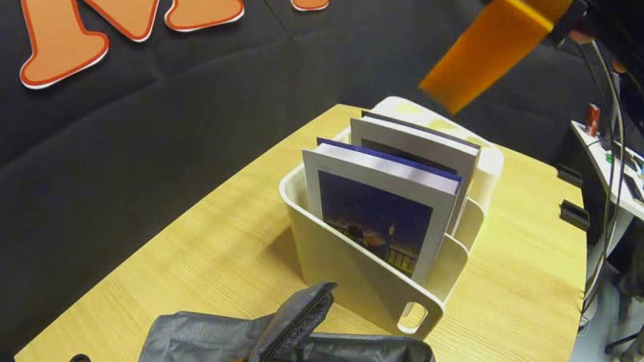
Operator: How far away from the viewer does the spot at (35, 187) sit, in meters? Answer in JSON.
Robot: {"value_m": 0.289}
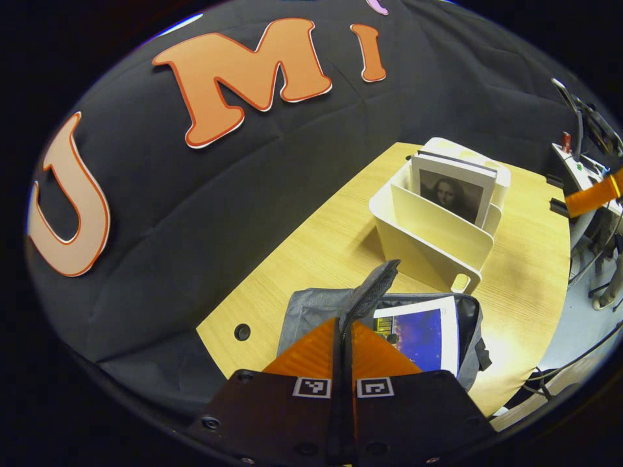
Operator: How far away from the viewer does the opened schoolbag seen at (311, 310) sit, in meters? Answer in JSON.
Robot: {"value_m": 0.427}
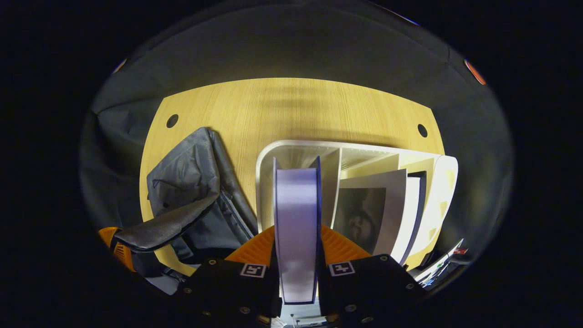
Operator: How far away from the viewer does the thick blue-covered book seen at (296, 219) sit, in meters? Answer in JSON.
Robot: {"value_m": 0.110}
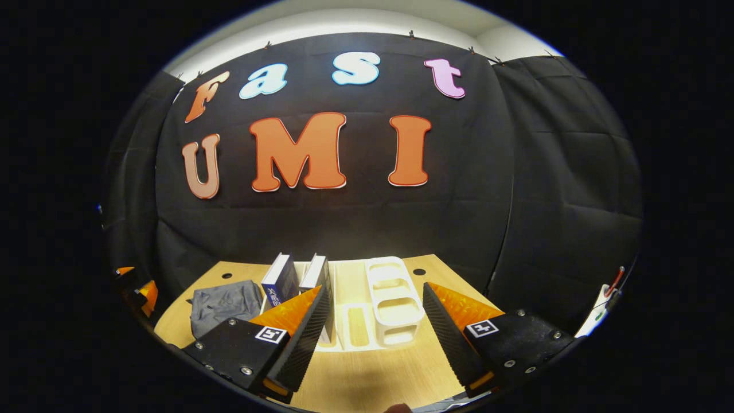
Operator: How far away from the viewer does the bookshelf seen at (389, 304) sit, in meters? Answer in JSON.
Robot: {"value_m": 0.361}
